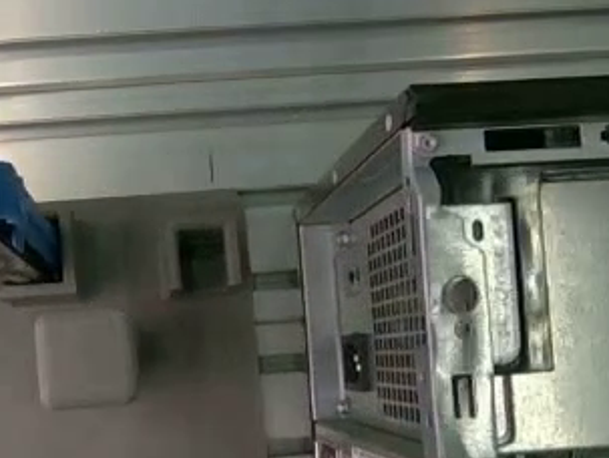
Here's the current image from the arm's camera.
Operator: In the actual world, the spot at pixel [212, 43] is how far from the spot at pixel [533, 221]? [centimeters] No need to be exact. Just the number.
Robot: 21
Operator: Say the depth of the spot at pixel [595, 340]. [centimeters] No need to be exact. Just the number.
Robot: 24
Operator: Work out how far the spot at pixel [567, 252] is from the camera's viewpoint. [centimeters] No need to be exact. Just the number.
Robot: 24
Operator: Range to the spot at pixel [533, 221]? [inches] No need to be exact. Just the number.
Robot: 9
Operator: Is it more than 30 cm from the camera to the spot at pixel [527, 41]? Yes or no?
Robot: Yes.
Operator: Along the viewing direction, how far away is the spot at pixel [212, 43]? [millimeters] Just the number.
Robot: 396
